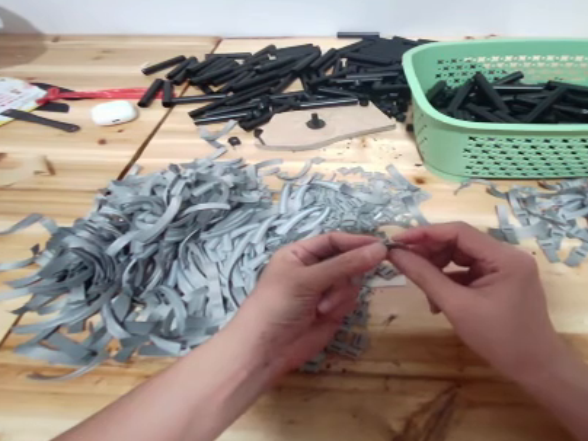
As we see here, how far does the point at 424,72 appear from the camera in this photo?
47.5cm

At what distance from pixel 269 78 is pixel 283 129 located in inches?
5.71

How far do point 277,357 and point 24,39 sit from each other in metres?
0.850

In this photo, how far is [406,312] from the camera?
14.71 inches

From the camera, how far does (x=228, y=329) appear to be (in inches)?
11.76

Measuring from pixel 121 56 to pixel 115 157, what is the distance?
31.5cm

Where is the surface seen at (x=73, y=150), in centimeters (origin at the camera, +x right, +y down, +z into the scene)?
(-25.5, -11.2, 54.9)

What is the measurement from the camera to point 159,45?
72.6 cm

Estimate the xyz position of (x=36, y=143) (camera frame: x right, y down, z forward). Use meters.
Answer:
(-0.306, -0.125, 0.567)

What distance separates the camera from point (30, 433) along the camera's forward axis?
0.354 metres

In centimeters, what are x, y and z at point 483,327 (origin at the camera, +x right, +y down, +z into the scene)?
(10.7, 7.8, 26.3)

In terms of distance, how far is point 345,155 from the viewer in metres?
0.500

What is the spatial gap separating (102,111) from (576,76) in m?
0.584

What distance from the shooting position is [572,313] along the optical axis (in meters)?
0.356

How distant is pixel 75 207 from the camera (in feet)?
1.576

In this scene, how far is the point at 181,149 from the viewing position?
1.745ft
